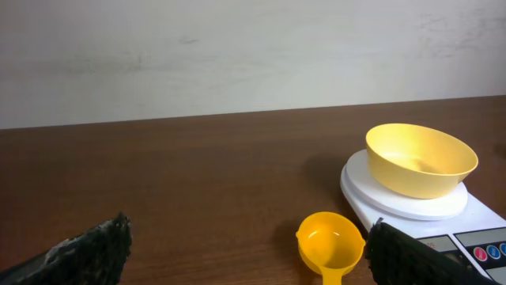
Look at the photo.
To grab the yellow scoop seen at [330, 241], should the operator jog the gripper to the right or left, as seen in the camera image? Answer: right
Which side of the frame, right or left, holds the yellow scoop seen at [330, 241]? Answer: right
